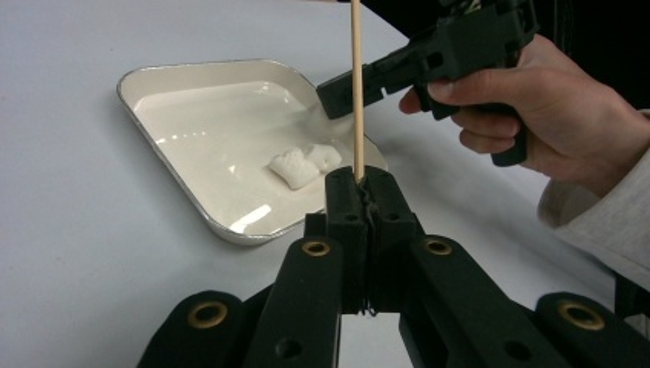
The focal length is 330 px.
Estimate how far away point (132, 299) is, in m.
0.146
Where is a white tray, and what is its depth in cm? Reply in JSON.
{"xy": [223, 114], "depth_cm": 24.9}
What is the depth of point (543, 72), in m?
0.193
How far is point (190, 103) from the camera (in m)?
0.242
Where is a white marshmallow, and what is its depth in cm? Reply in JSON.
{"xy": [299, 172], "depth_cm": 21.8}
